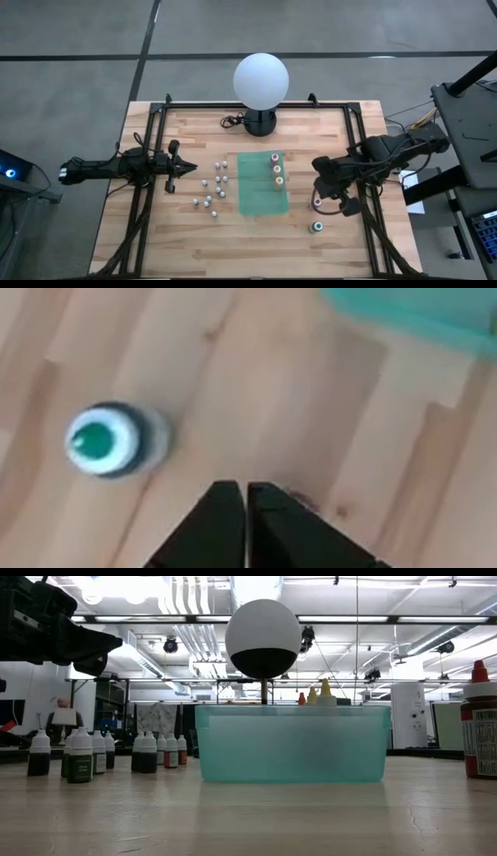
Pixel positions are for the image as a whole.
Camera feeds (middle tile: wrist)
<question>Determine the distance from the spot at (281, 336) to the green-topped food coloring bottle at (104, 442). [cm] Digits only.</question>
<answer>13.5</answer>
<question>Could you check which is nearer to the camera, the green-topped food coloring bottle at (104, 442) or the spot at (117, 553)?</question>
<answer>green-topped food coloring bottle at (104, 442)</answer>
<question>The spot at (281, 336) is how far from the camera? [cm] Digits only.</question>
<answer>34.7</answer>
<question>What's the distance to the spot at (390, 309) from the camera position? [cm] Digits only.</question>
<answer>34.4</answer>
<question>distance camera the spot at (394, 434)
[cm] Digits only.</question>
<answer>34.3</answer>
<question>please estimate depth for the spot at (71, 438)
[cm] Digits only.</question>
<answer>25.0</answer>
<question>Let me know the depth of the spot at (337, 436). [cm] Digits only.</question>
<answer>34.4</answer>
